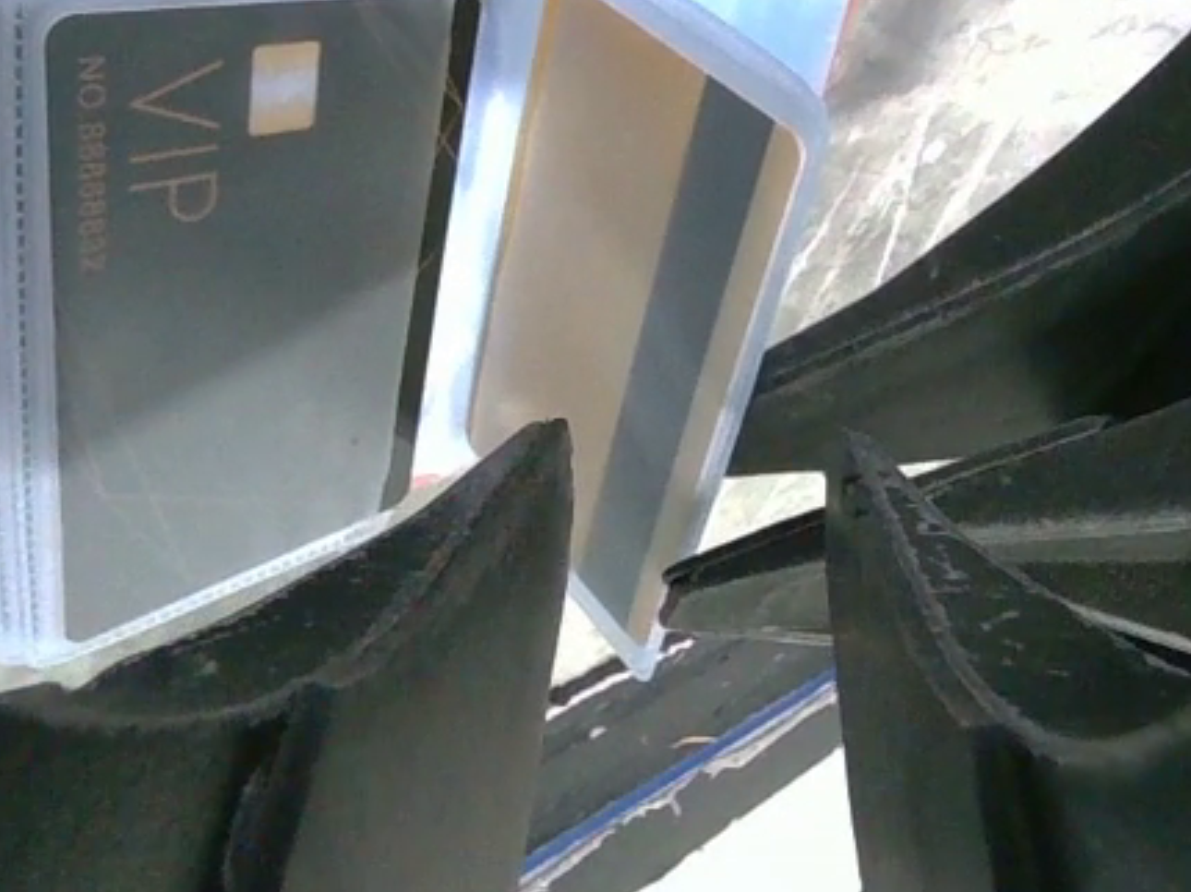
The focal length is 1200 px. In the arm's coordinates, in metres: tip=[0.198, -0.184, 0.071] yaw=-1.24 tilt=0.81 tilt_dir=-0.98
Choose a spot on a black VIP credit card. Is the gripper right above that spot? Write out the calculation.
Black VIP credit card: at (253, 123)
Going straight down, the gripper lands at: (438, 253)
Gap right in the picture ≈ -0.024 m
Gap up in the picture ≈ 0.037 m
Picture right, in the arm's axes = (cos(yaw), sin(yaw)) = (cos(-1.24), sin(-1.24)) = (0.325, -0.946)
Picture up, in the arm's axes = (-sin(yaw), cos(yaw)) = (0.946, 0.325)
Move = gap right · picture right + gap up · picture up = -0.024 · (0.325, -0.946) + 0.037 · (0.946, 0.325) = (0.027, 0.035) m
Target = tip + move = (0.198, -0.184) + (0.027, 0.035) = (0.225, -0.149) m
Distance to move = √(0.027² + 0.035²) = 0.044 m
Lined up (within 0.02 m)? 0.044 ≥ 0.02, so no
